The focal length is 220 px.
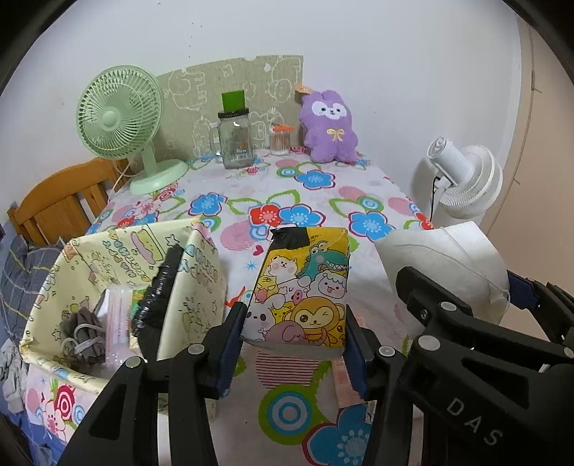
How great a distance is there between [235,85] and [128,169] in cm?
41.8

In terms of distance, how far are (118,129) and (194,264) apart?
387mm

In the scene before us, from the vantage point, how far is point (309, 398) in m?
0.158

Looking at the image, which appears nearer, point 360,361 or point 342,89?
point 360,361

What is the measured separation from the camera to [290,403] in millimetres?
155

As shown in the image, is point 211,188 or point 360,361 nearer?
point 360,361

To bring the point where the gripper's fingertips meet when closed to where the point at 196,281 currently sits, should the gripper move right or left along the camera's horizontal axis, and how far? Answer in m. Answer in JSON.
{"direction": "left", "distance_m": 0.067}

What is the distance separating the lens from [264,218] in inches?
13.30

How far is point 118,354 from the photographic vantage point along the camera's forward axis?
0.155 m

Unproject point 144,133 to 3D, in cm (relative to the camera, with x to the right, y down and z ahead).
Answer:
(-29.6, -24.0, 33.2)

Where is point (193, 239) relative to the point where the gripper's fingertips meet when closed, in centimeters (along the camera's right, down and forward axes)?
(-7.5, -4.3, 3.1)

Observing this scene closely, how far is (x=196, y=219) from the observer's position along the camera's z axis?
17.8 centimetres

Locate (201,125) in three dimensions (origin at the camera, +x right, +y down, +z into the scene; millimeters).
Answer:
(-249, -354, 515)

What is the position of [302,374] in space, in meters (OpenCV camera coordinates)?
(0.012, 0.111, 0.175)

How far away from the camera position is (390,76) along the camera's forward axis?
0.460 metres

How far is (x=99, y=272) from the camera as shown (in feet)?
0.654

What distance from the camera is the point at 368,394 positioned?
0.060 meters

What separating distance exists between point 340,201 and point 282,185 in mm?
117

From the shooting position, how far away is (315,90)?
492mm

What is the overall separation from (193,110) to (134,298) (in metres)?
0.537

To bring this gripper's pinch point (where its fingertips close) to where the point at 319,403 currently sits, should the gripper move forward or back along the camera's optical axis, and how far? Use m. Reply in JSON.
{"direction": "forward", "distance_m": 0.024}

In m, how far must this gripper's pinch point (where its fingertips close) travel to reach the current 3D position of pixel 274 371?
0.089

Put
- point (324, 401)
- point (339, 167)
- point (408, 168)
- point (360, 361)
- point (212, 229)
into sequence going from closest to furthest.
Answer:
1. point (360, 361)
2. point (324, 401)
3. point (212, 229)
4. point (339, 167)
5. point (408, 168)

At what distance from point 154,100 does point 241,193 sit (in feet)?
0.890

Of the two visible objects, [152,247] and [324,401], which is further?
[152,247]

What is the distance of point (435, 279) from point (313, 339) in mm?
75

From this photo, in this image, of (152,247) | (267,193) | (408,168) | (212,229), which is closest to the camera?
(152,247)
